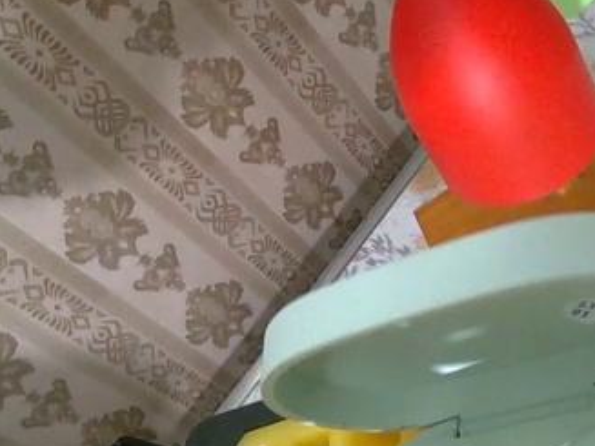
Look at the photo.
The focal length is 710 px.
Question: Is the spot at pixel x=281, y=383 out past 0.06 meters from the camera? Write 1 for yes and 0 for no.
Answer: 1

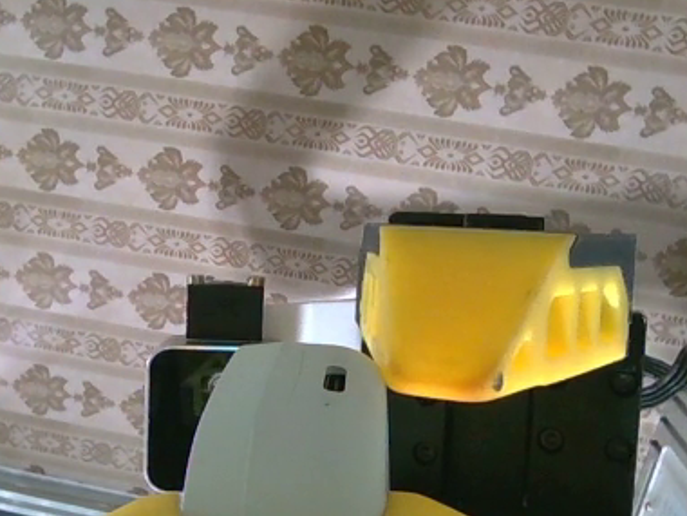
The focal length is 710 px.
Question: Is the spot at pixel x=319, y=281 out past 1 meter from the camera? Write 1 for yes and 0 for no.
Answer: 0

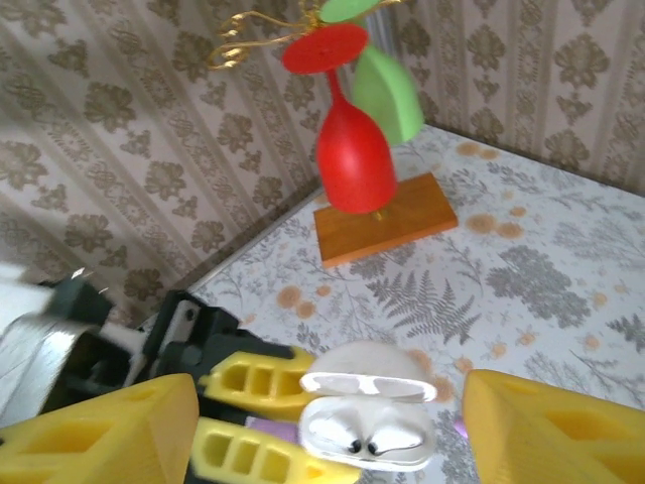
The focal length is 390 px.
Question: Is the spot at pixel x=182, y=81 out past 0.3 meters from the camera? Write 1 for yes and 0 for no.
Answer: 1

